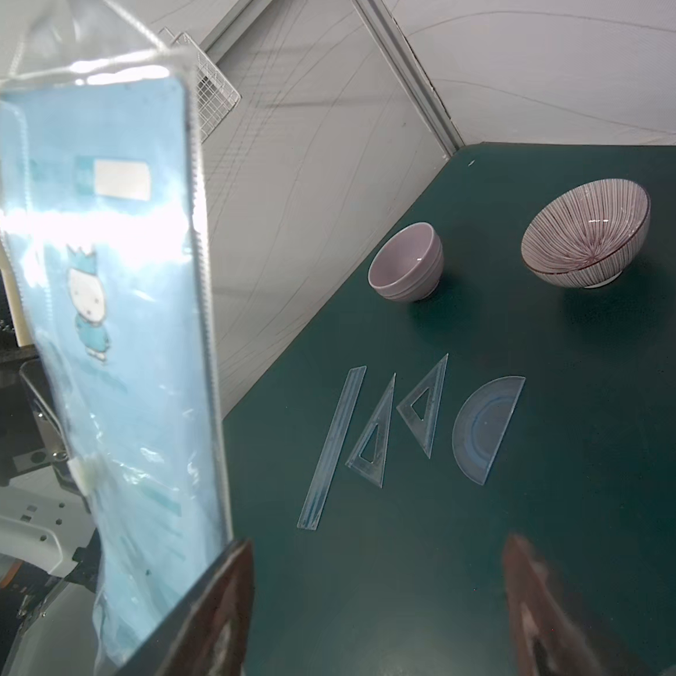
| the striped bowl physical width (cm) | 13.0 |
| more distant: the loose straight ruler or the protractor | loose straight ruler |
